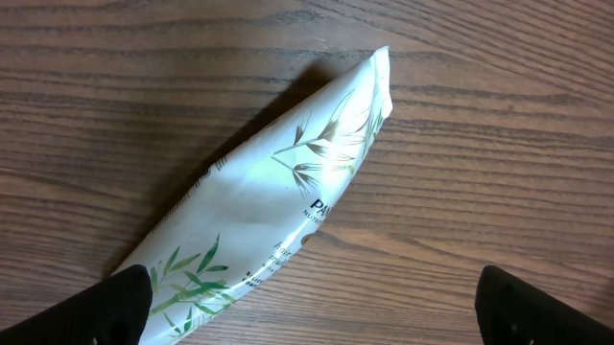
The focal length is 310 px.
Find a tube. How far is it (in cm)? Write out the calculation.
Pixel: (246, 217)
Endpoints: (224, 157), (306, 239)
Span in pixels = √((306 - 224)² + (239 - 157)²) = 116 px
Physical span ≈ 5.7 cm
Depth = focal length · physical span / span in pixels = 310 · 5.7 / 116 = 15.2 cm
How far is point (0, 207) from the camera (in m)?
0.169
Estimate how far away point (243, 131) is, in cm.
17.9
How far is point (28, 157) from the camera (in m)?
0.164
